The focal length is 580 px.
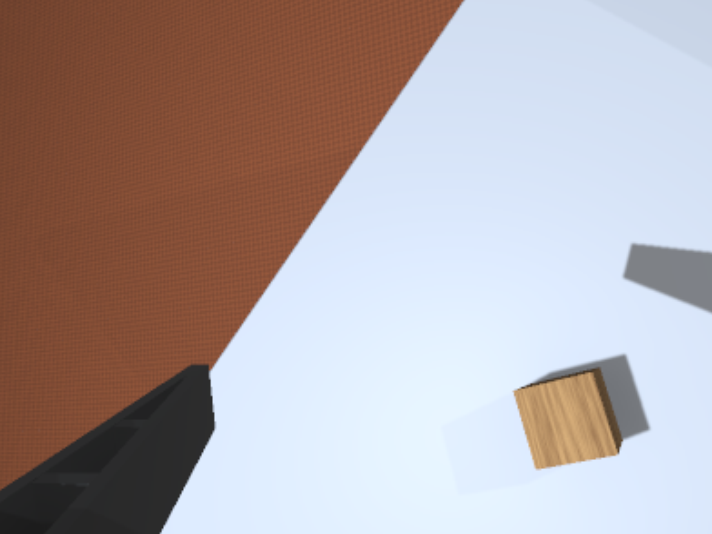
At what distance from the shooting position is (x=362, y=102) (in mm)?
1319

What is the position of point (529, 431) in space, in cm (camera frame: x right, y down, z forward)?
(7.1, 6.7, 23.0)

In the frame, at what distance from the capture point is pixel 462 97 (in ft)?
0.962

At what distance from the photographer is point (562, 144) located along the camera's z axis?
0.877ft

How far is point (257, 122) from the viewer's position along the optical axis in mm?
1455

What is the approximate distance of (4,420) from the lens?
180.6cm

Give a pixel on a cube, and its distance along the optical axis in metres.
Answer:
(569, 420), 0.223 metres

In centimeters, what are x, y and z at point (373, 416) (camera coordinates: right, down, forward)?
(1.0, 7.8, 29.9)

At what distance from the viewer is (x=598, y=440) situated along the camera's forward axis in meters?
0.217

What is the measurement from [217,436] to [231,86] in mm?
1302

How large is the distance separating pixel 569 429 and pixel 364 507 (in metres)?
0.125

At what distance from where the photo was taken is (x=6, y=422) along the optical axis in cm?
180.2

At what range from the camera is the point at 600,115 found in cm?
26.1
